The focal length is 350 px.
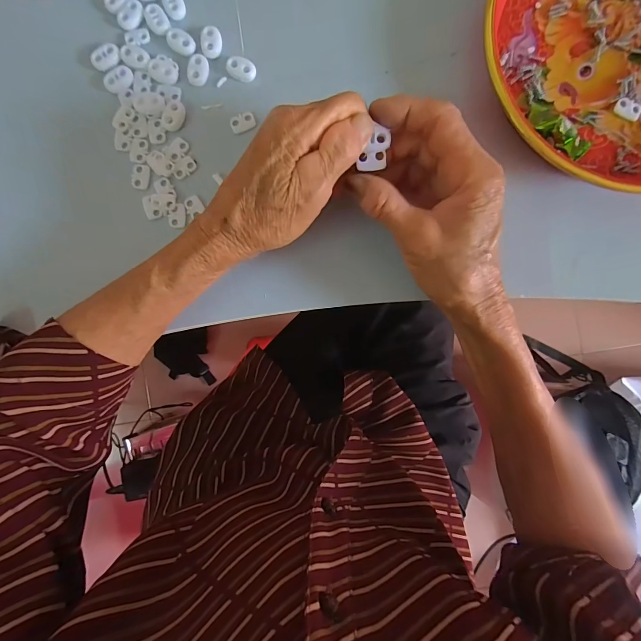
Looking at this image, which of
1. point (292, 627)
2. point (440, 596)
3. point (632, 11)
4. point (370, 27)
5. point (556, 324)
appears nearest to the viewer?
point (292, 627)

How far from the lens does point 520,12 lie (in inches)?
10.02

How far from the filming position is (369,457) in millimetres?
311

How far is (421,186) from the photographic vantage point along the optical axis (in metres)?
0.236

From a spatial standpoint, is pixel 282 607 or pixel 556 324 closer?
pixel 282 607

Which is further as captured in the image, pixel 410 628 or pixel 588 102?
pixel 588 102

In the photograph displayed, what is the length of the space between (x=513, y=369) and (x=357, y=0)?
332 millimetres

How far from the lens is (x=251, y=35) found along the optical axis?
0.309 m

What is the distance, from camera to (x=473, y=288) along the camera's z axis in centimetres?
20.7

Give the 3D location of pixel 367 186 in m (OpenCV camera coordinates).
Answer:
(0.028, -0.080, 0.208)

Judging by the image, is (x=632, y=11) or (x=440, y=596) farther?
(x=632, y=11)

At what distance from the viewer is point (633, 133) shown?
9.91 inches

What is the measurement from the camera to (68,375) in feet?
0.711

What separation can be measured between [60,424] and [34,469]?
0.103ft

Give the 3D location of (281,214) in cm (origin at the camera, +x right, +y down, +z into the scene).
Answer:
(-2.2, -6.0, 19.6)

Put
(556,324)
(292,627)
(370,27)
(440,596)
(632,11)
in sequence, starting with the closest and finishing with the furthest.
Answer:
1. (292,627)
2. (440,596)
3. (632,11)
4. (370,27)
5. (556,324)

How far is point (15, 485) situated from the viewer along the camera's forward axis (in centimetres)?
20.2

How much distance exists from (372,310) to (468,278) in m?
0.202

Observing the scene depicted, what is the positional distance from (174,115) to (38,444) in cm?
24.3

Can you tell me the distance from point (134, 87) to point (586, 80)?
0.331 meters

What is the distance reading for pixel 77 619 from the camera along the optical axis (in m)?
0.166

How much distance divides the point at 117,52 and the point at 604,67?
35.4 centimetres

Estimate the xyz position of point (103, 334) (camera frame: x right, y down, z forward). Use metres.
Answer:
(-0.134, 0.009, 0.215)
